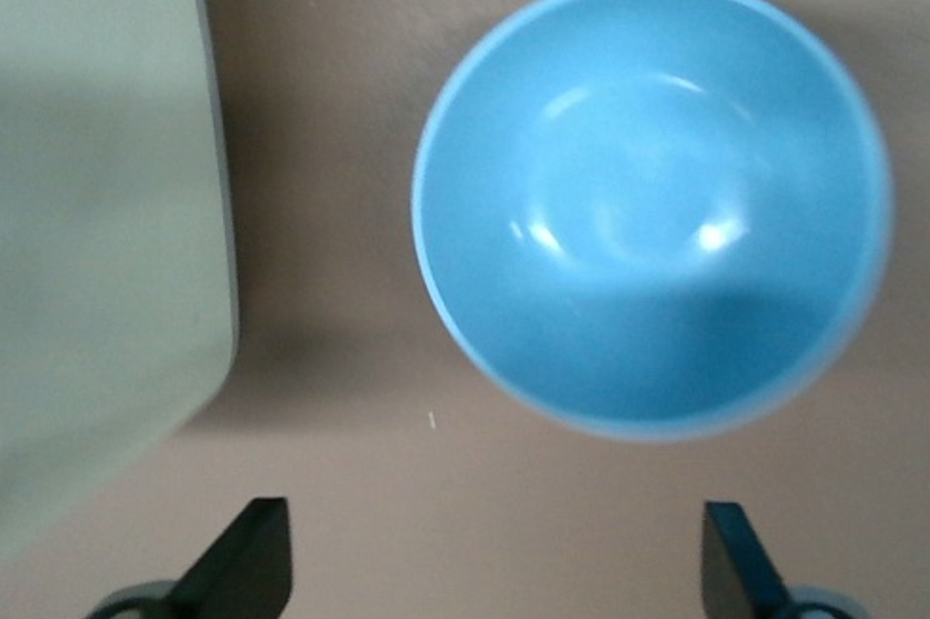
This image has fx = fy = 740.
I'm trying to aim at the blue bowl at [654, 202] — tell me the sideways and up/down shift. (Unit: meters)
Shift 0.048 m to the right and 0.077 m up.

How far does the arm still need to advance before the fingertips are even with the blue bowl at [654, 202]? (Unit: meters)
Approx. 0.088 m.

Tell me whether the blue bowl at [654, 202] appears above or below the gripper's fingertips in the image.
In the image, the blue bowl at [654, 202] is above the gripper's fingertips.

